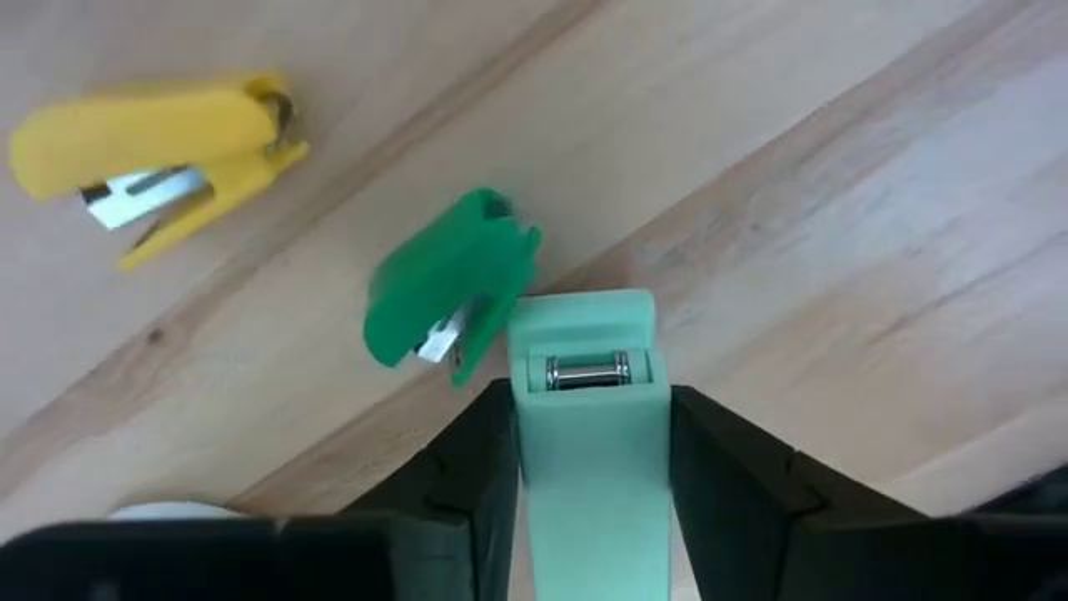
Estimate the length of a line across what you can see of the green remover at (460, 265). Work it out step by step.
Physical size ≈ 4.1 cm
Endpoints: (393, 366), (506, 199)
Apparent size = √((506 - 393)² + (366 - 199)²) = 202 px
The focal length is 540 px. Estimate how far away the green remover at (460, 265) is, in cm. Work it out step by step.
Depth = focal length · physical size / apparent size = 540 · 4.1 / 202 = 11.0 cm
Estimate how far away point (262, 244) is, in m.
0.110
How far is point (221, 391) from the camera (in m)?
0.128
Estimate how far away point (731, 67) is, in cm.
10.3
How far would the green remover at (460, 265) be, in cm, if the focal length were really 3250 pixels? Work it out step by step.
Depth = focal length · physical size / apparent size = 3250 · 4.1 / 202 = 66.0 cm
